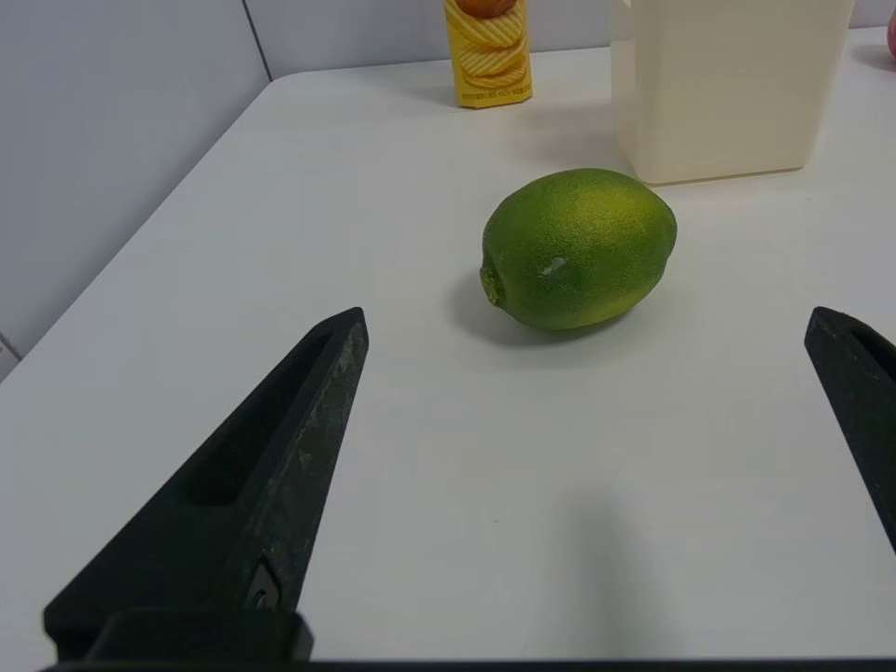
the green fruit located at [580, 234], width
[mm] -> approx. 82 mm
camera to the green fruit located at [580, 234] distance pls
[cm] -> approx. 24.6 cm
